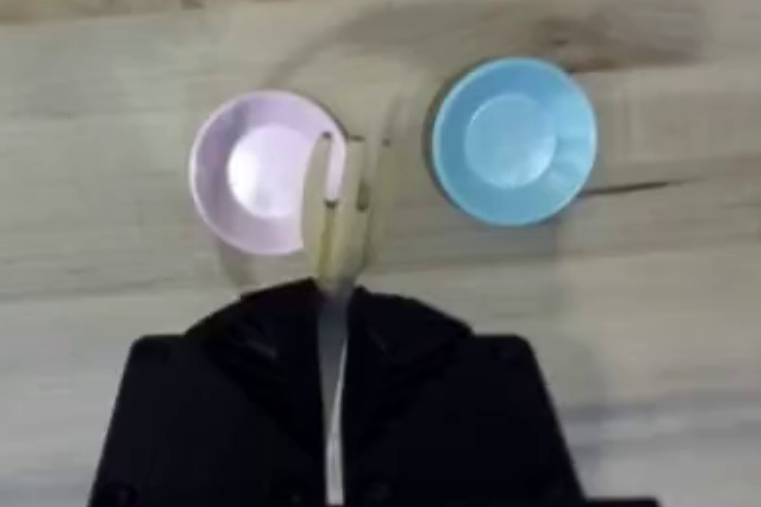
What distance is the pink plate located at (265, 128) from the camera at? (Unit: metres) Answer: It's about 0.347 metres away.
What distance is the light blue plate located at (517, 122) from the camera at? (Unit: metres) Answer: It's about 0.346 metres away.
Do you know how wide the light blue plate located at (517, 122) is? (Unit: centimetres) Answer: About 7.8 centimetres.
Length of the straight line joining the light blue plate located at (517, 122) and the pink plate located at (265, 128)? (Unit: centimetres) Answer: Close to 12.2 centimetres.
